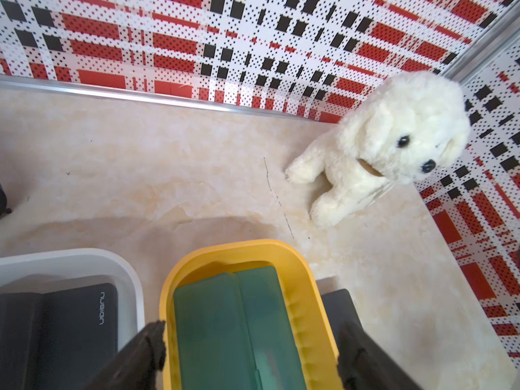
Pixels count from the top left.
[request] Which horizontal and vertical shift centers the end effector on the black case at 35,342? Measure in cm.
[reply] left by 17.2, down by 8.8
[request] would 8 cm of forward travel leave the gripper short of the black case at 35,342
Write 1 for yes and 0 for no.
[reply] 0
